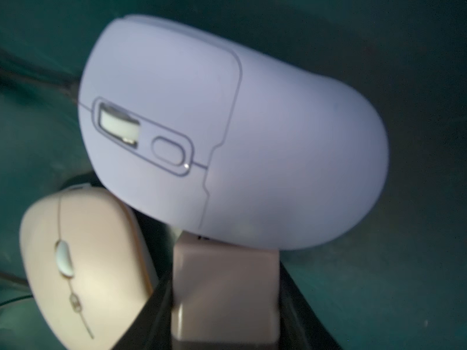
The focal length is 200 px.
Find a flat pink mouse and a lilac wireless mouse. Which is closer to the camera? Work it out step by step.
Flat pink mouse: at (83, 257), depth ≈ 8.0 cm
Lilac wireless mouse: at (229, 136), depth ≈ 5.6 cm
Compare the depths: 5.6 < 8.0
Closer: lilac wireless mouse
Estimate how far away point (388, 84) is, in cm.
7.3
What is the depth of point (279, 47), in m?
0.073
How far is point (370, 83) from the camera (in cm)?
7.4
